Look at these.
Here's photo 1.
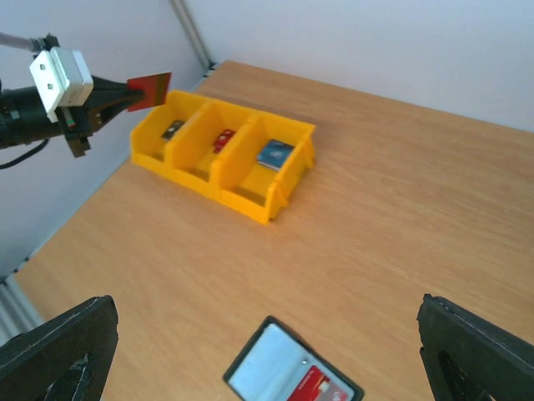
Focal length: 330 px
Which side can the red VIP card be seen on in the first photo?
left

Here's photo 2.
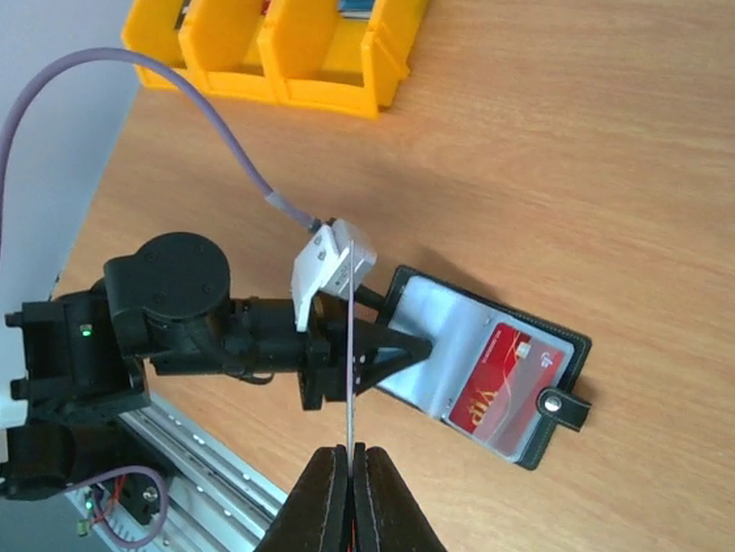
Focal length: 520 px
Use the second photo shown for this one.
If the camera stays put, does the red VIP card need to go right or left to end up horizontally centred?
left

